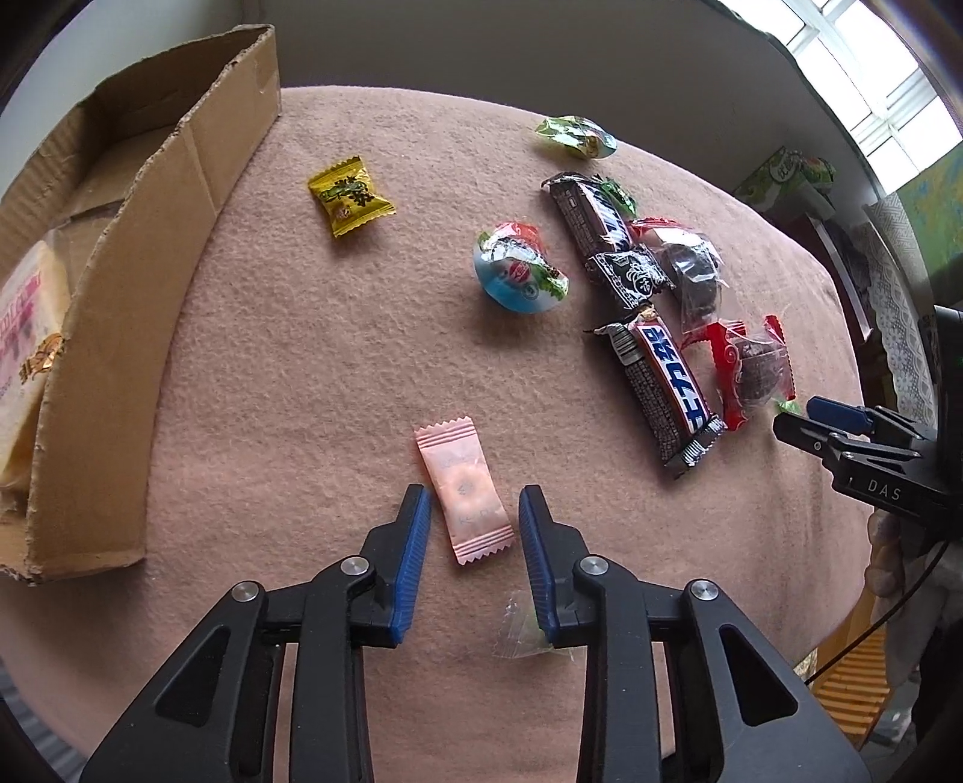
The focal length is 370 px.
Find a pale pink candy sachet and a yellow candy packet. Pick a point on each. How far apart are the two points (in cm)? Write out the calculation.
Pale pink candy sachet: pixel (479, 528), depth: about 12.2 cm
Yellow candy packet: pixel (342, 186), depth: about 13.8 cm
Difference in the image plane: about 15.2 cm
Depth difference = 13.8 - 12.2 = 1.6 cm
Straight-line distance = sqrt(difference in the image plane^2 + depth difference^2) = sqrt(15.2^2 + 1.6^2) = 15.3 cm
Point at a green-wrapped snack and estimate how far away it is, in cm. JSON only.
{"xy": [579, 134], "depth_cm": 17.5}
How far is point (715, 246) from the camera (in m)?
0.206
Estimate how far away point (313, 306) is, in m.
0.131
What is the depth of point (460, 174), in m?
0.163
